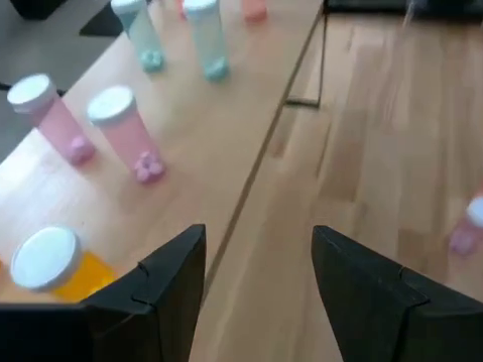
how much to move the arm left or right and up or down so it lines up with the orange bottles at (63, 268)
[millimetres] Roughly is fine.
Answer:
Left by 74 mm, down by 15 mm
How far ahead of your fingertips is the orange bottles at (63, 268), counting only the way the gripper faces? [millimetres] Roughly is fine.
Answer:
6 mm
